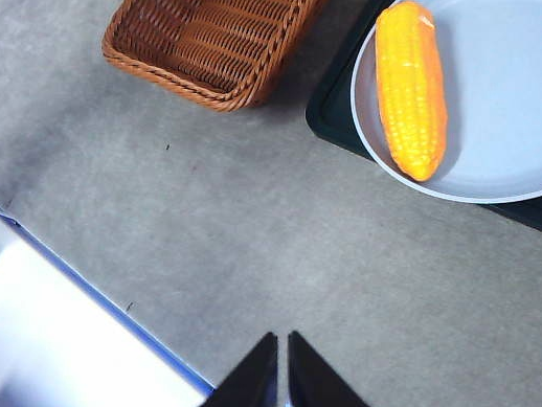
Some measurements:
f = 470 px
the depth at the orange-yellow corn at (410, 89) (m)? about 0.327 m
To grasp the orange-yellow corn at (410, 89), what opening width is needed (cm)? about 4.5 cm
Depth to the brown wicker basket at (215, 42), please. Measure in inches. about 18.2 in
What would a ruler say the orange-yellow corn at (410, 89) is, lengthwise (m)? about 0.132 m
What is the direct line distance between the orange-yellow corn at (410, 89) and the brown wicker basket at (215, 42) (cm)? about 22.2 cm
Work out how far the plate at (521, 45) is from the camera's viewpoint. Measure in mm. about 346 mm
